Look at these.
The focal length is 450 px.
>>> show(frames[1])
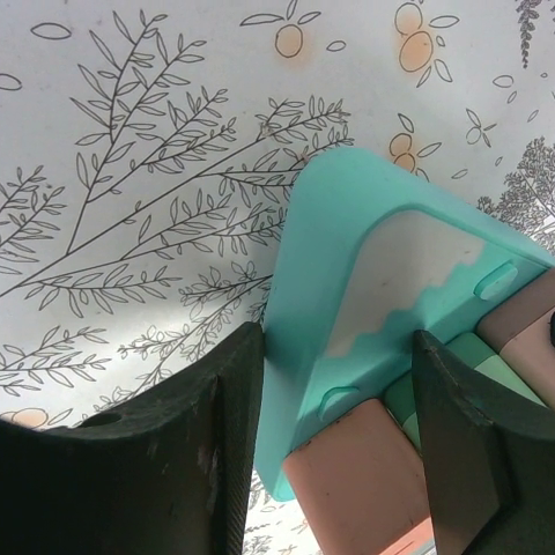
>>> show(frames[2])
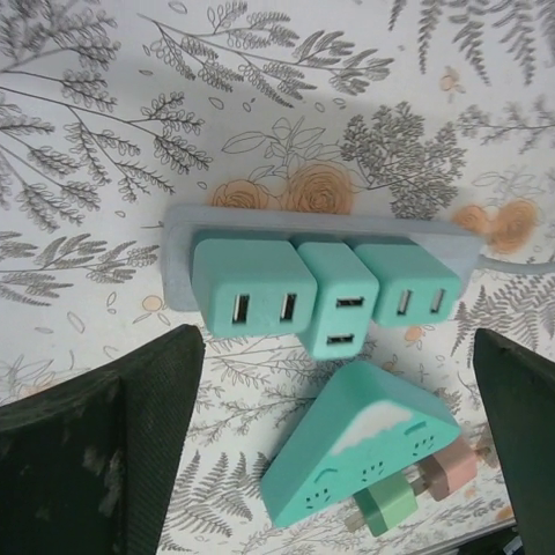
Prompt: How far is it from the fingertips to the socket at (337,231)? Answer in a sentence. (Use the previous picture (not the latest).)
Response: The socket at (337,231) lies roughly 5.1 centimeters from the fingertips.

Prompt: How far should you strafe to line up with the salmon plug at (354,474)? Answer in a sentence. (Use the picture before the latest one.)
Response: The side offset from the fingertips to the salmon plug at (354,474) works out to 0.6 centimeters to the right.

